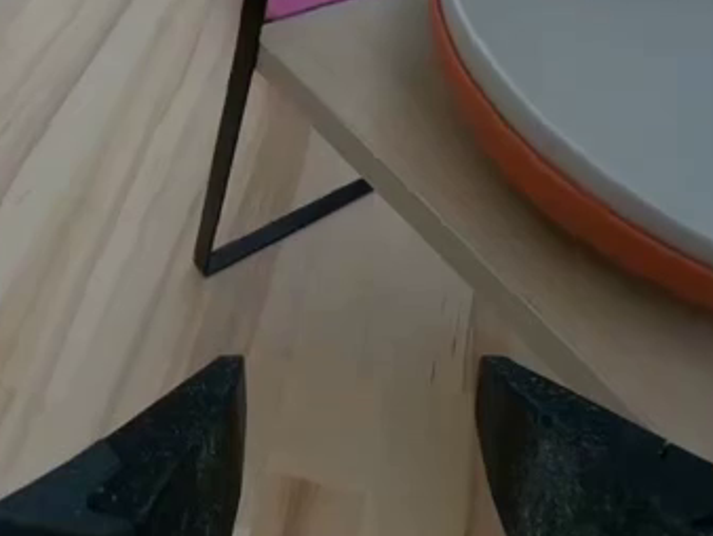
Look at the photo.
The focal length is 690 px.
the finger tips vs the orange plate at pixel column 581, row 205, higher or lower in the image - Lower.
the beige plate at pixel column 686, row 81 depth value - 24 centimeters.
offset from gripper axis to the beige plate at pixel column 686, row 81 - 12 centimeters to the right and 4 centimeters up.
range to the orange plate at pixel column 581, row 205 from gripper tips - 10 centimeters.
